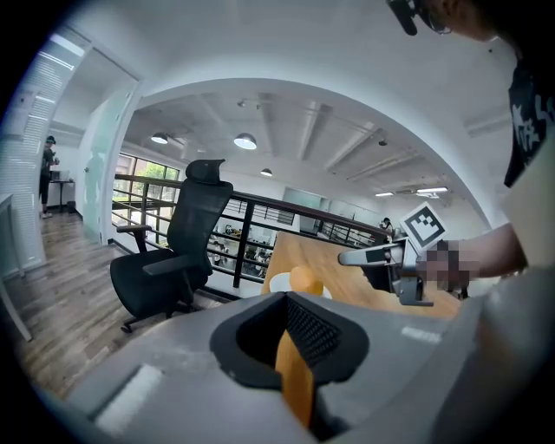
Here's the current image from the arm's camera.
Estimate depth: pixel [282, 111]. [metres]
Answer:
Seen from the camera, pixel [282, 111] lies at a depth of 2.79m.
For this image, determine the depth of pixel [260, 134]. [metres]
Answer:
From the viewpoint of this photo, pixel [260, 134] is 3.97m away.
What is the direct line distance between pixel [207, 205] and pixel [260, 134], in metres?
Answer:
The segment joining pixel [207, 205] and pixel [260, 134] has a length of 4.41m.
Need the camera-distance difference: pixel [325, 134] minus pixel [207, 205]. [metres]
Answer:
The camera's distance to pixel [325, 134] is greater than its distance to pixel [207, 205] by 2.65m.
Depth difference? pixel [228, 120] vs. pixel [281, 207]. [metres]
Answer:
The depth gap between pixel [281, 207] and the farther pixel [228, 120] is 2.22m.
